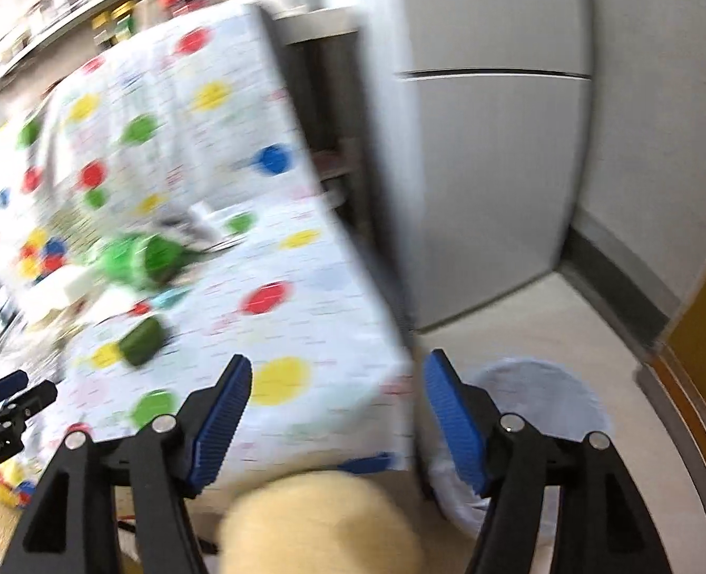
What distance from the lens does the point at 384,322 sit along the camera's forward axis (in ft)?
0.845

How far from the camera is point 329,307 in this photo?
0.284 m

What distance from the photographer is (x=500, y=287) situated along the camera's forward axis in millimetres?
815

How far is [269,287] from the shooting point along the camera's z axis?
0.326m

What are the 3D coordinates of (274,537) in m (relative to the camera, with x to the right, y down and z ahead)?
(-0.048, 0.162, 0.158)

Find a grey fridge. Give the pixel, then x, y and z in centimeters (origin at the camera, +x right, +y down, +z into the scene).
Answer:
(485, 136), at (23.9, -26.5, 50.0)

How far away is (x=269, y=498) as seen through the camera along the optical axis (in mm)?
189

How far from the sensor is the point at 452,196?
0.565m

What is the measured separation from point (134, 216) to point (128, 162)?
0.089 meters

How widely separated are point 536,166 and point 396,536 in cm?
69.9

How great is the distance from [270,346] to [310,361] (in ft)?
0.138

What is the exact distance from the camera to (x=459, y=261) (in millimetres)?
686

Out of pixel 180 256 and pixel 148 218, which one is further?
pixel 148 218

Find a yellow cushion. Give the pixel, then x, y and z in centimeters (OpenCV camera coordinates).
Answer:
(316,542), at (-2.0, 15.8, 15.4)

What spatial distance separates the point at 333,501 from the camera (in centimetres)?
18.3

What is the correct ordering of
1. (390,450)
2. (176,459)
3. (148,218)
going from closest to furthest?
(176,459) → (390,450) → (148,218)

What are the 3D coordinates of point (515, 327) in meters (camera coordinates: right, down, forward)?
(0.430, 0.107, 0.781)

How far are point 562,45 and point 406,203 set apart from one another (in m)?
0.496

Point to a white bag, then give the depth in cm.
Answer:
(543, 399), 43.0 cm

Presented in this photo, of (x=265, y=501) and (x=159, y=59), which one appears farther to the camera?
(x=159, y=59)
